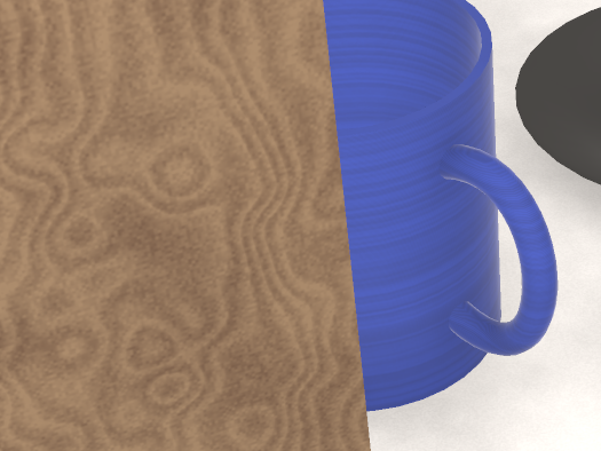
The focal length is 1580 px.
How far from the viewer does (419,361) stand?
477mm

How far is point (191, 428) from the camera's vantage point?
27.5 cm

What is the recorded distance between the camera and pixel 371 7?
49.8 centimetres

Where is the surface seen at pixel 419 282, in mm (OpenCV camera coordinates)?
(35, 16, 459)

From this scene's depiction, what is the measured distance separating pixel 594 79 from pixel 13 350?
0.393 meters

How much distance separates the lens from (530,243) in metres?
0.427

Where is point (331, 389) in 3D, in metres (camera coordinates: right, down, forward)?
(0.006, 0.029, 0.281)

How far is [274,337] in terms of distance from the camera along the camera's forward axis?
270 mm

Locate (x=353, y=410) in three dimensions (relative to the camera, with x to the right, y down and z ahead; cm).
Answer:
(1.0, 3.3, 28.6)

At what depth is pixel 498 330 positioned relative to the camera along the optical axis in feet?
1.513

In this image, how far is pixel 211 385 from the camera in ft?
0.888

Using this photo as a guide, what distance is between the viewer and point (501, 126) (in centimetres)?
60.0

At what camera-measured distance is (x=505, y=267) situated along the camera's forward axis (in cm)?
53.3
